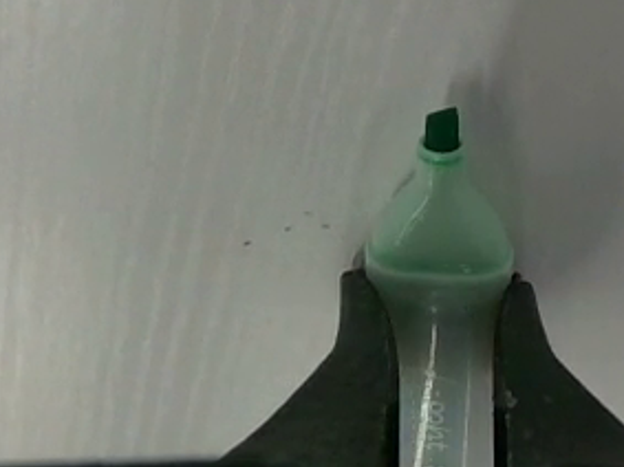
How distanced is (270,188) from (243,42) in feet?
0.08

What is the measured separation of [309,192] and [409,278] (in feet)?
0.07

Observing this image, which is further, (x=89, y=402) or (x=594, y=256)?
(x=89, y=402)

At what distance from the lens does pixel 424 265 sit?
13.4 centimetres

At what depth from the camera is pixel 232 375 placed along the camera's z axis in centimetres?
16.9

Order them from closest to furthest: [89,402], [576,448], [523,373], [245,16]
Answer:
[576,448]
[523,373]
[245,16]
[89,402]

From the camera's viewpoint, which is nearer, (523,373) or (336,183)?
(523,373)

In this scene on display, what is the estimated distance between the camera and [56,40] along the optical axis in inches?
5.08

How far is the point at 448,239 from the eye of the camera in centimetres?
13.2

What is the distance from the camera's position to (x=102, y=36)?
0.13 metres

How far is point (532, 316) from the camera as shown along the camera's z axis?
0.12 meters

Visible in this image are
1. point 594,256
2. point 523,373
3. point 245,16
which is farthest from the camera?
point 594,256

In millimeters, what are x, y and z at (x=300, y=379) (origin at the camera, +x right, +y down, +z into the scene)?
(-2, 28, 168)

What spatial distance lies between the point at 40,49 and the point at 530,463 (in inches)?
3.66

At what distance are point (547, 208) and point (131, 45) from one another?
0.07 metres

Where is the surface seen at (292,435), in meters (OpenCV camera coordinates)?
(-0.002, 0.019, 0.086)

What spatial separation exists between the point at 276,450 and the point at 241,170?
6.6 centimetres

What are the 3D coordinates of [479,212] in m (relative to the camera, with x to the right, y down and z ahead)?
(0.026, -0.003, 0.134)

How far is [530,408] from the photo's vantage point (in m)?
0.09

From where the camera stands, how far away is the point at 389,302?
0.450 ft

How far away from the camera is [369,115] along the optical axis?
0.13m

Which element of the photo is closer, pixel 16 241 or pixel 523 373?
pixel 523 373

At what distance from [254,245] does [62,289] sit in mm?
35
